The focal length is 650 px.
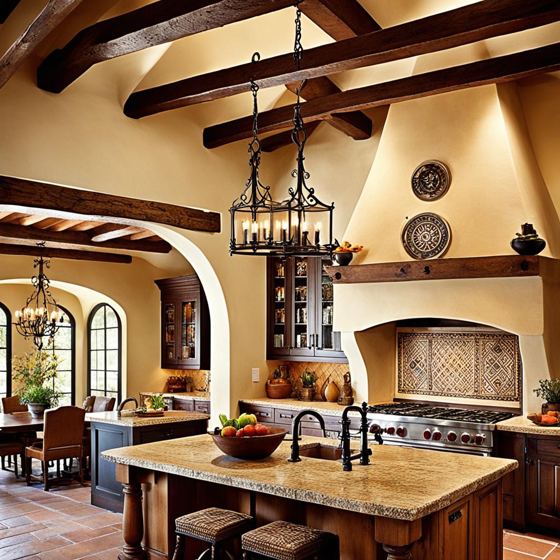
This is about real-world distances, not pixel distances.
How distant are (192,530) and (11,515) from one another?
350 cm

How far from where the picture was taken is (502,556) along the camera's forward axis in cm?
456

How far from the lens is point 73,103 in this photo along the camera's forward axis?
6055 millimetres

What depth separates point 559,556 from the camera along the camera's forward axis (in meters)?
5.09

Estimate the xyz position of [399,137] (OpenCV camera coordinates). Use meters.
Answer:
(1.23, -1.47, 6.68)

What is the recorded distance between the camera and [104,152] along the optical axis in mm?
6328

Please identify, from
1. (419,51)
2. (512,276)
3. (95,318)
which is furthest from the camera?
(95,318)

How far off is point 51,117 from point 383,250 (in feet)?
11.2

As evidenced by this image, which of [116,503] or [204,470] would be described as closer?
[204,470]

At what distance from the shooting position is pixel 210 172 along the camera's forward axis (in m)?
7.52

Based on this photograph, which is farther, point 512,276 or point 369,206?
point 369,206

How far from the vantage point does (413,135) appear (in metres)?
6.57

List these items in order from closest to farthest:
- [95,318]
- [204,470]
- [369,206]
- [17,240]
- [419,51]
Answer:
[204,470], [419,51], [369,206], [17,240], [95,318]

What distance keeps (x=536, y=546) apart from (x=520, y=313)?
194 centimetres

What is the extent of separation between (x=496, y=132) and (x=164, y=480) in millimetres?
4219

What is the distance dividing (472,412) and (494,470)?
2.58m

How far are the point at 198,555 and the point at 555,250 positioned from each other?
4.10m

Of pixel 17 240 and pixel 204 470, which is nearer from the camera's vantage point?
pixel 204 470

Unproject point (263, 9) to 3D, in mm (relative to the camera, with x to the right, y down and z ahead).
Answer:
(-106, -1726, 4129)

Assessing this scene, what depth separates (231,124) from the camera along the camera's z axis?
286 inches

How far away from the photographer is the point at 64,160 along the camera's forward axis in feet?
19.6

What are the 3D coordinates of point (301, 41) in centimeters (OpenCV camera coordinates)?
(21, -227, 615)

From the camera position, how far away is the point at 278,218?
788 centimetres
